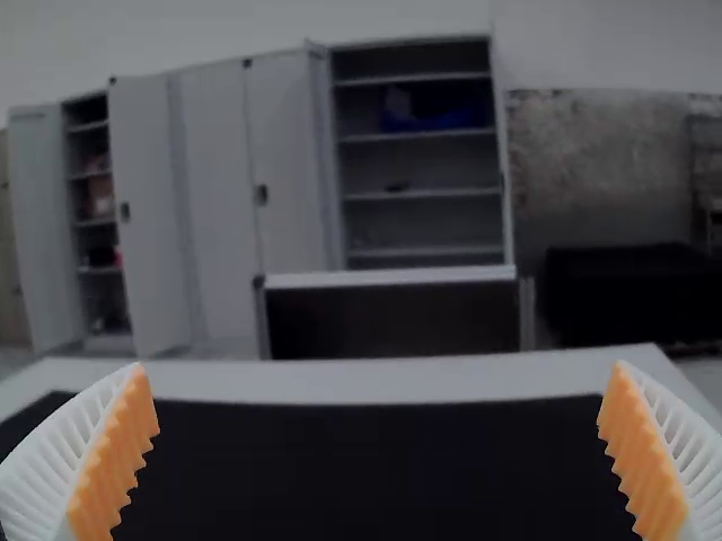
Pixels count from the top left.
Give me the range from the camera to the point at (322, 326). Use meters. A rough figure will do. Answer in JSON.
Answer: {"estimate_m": 1.8}
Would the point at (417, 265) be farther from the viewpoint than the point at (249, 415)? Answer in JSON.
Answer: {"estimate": true}
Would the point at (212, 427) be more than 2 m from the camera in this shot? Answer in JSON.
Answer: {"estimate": false}
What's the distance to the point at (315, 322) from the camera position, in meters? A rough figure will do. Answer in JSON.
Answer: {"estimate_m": 1.8}
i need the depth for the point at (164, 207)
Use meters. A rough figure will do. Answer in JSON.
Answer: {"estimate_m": 3.7}
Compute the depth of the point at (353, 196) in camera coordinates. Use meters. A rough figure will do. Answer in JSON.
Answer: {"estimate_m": 3.7}
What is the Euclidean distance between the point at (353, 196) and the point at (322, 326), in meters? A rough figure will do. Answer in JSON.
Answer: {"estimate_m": 2.1}
